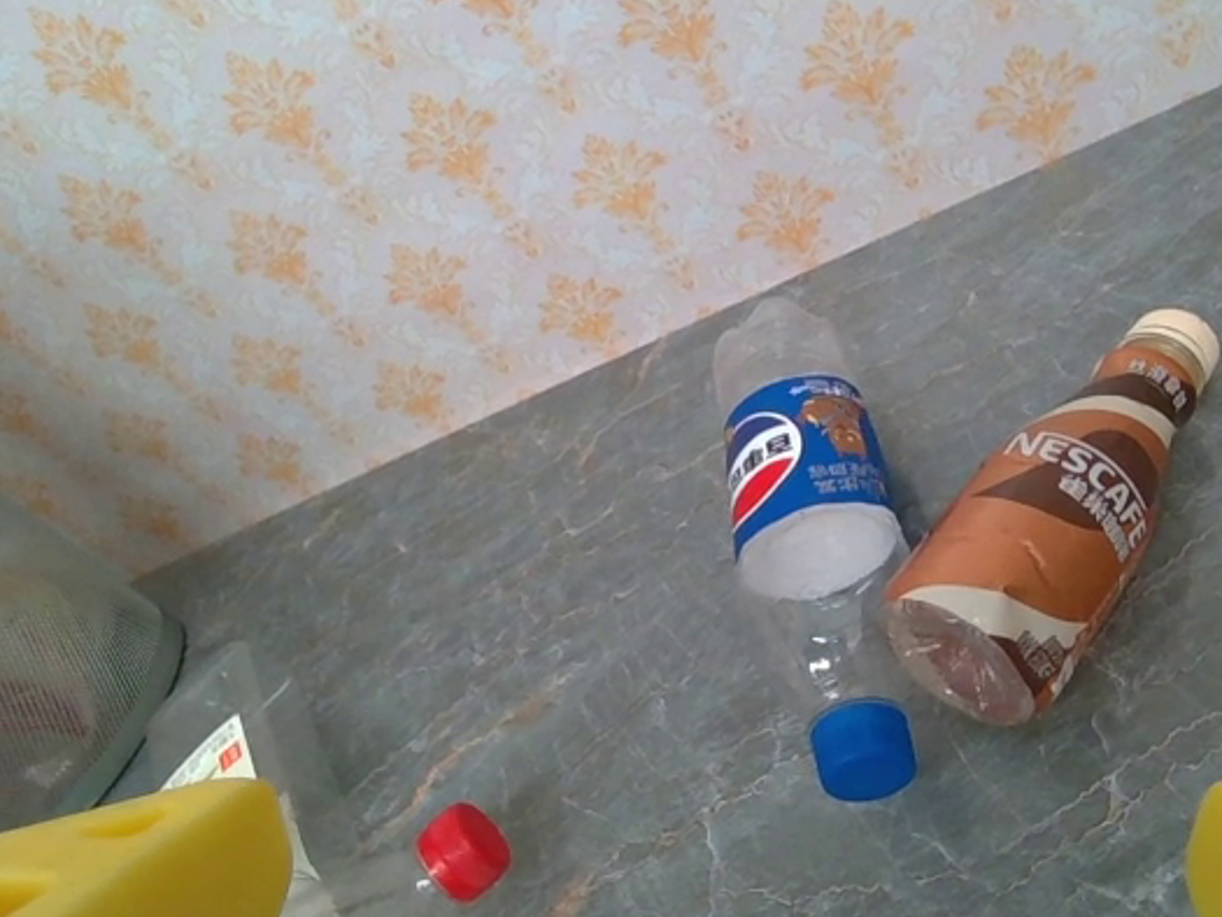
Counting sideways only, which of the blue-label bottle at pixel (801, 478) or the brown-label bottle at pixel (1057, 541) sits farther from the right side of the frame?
The blue-label bottle.
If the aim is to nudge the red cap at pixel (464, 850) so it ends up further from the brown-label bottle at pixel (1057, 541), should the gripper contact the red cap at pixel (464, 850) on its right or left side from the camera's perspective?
Right.
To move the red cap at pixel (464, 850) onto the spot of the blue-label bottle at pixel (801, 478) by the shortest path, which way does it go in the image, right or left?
Right.
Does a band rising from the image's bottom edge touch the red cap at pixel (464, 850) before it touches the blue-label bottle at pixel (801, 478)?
Yes.
